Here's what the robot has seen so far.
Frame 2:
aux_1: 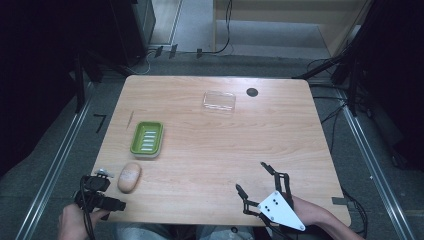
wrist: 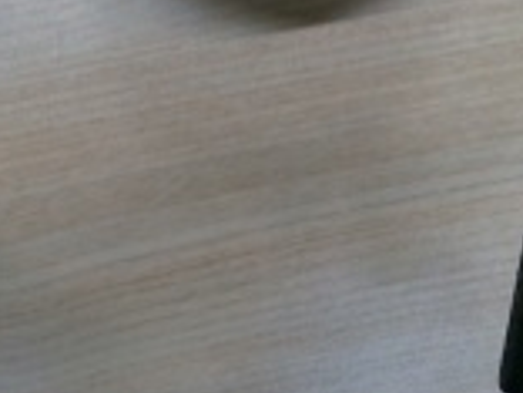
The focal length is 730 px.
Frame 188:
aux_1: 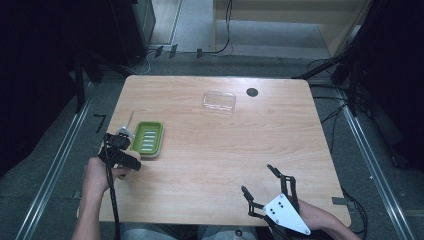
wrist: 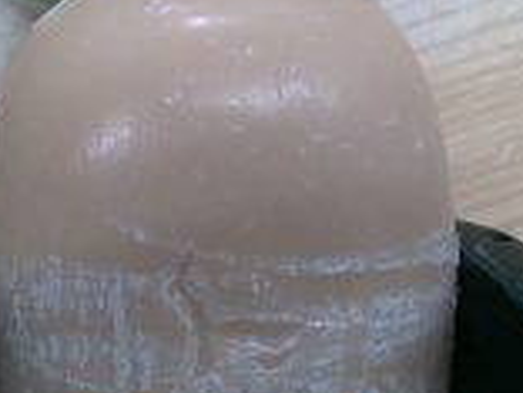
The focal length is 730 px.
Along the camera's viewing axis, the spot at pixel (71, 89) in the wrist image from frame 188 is 2.8 inches out.
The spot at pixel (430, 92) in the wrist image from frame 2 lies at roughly 4.7 inches from the camera.
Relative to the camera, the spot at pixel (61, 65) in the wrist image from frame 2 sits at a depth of 4.3 inches.
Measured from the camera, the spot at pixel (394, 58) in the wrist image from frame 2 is 4.7 inches away.
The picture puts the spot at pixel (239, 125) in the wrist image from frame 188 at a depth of 2.7 inches.
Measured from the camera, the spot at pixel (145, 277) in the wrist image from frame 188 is 2.7 inches away.
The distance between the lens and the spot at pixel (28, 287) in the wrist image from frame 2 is 4.4 inches.
